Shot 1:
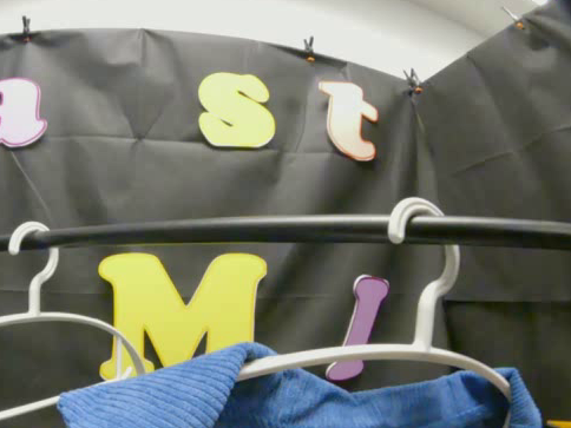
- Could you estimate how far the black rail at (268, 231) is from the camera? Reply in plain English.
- Roughly 23.3 cm from the viewpoint.
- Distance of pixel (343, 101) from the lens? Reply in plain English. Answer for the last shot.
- About 95.9 cm from the camera.
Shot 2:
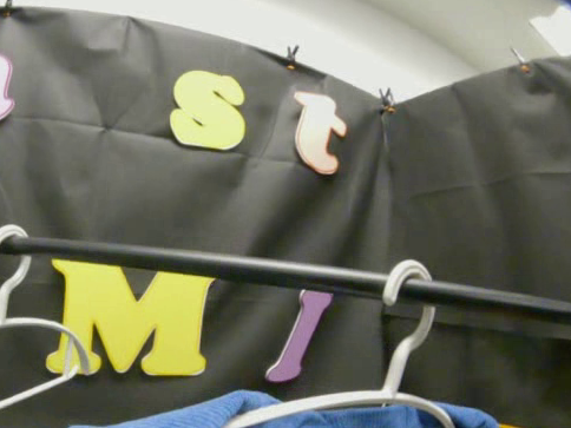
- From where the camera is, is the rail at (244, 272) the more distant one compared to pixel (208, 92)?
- No.
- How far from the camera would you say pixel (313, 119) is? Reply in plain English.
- That's 96.9 cm.
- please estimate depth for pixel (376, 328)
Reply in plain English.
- Somewhere near 91.7 cm.
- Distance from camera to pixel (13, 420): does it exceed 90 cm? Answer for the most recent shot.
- No.
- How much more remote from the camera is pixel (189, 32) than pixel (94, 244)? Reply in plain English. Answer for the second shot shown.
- 58.3 cm, approximately.
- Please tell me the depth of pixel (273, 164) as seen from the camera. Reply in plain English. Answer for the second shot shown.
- Roughly 87.5 cm.
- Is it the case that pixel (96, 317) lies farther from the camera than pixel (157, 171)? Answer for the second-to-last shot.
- No.
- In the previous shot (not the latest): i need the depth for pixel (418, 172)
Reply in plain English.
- Roughly 102.2 cm from the viewpoint.
